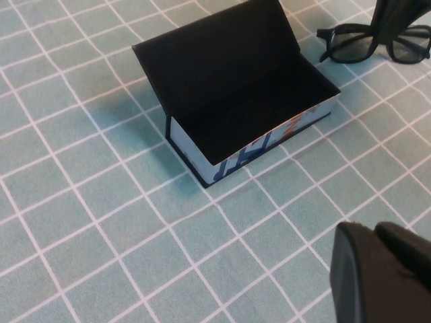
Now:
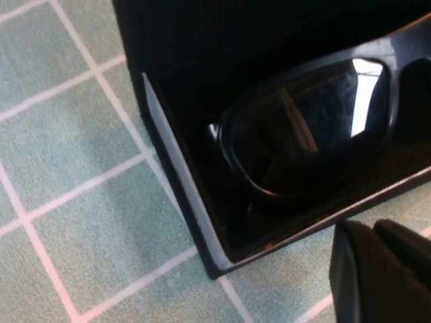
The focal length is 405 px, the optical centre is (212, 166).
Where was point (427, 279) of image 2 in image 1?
on the gripper
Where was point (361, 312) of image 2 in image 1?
on the gripper
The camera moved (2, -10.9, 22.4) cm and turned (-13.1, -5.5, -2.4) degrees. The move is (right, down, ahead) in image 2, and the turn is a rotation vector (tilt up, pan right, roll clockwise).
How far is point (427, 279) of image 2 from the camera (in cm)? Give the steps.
In image 1: it moves with the camera, so can't triangulate
Depth by eye ≈ 7.9 cm
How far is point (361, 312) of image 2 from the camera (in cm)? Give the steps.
In image 1: it moves with the camera, so can't triangulate
Depth by eye ≈ 6.4 cm
